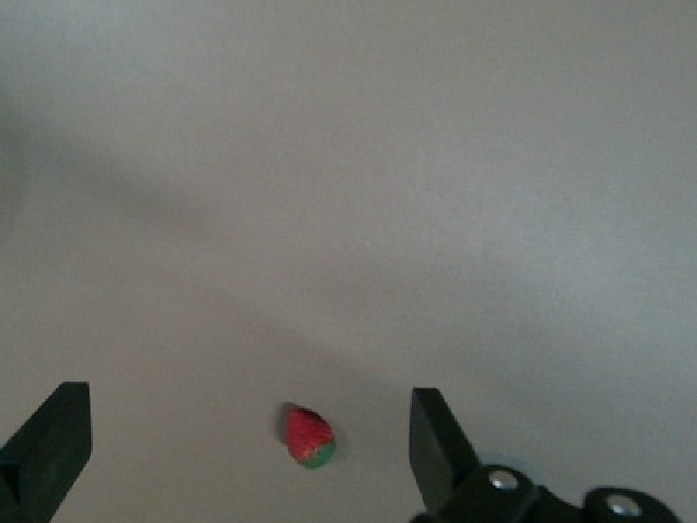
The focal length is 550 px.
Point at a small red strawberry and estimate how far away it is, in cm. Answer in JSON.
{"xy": [311, 444], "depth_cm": 34.6}
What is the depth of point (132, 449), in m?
0.374
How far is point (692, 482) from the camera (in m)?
0.375
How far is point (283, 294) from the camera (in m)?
0.361
